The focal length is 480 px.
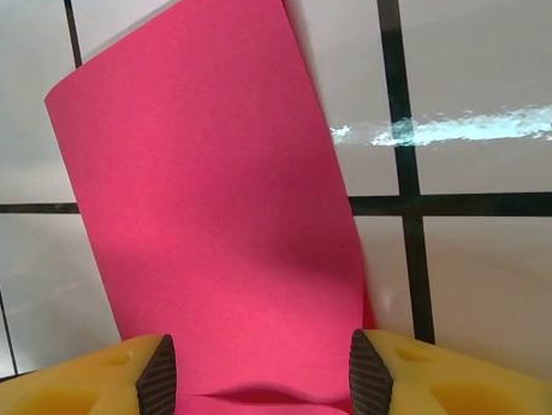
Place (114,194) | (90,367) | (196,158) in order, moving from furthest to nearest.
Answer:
(114,194)
(196,158)
(90,367)

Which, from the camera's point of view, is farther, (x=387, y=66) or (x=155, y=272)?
(x=155, y=272)

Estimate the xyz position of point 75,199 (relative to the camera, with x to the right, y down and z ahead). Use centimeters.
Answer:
(-6.9, -0.3, 15.8)

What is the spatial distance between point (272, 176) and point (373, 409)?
0.050m

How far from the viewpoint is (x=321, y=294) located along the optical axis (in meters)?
0.104

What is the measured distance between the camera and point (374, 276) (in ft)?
0.318

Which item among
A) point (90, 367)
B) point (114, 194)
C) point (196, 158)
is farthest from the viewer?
point (114, 194)

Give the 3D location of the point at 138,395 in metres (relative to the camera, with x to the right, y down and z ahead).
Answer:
(-0.020, 0.027, 0.070)

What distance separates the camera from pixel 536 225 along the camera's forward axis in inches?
3.05

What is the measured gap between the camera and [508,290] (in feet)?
0.271

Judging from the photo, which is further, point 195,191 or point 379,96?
point 195,191

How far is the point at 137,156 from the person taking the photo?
13.2cm

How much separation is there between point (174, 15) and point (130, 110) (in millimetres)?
31

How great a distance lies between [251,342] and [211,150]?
4.9cm

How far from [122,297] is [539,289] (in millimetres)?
118

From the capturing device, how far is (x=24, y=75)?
0.161 metres

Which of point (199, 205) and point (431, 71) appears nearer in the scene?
point (431, 71)

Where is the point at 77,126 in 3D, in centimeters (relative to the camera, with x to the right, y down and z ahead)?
(-6.3, -2.6, 14.7)

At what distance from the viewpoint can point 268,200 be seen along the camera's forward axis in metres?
0.108

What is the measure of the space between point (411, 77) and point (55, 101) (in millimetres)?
118

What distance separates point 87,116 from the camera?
14.2cm

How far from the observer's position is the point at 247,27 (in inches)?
3.97

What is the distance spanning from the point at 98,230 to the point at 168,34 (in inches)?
2.78
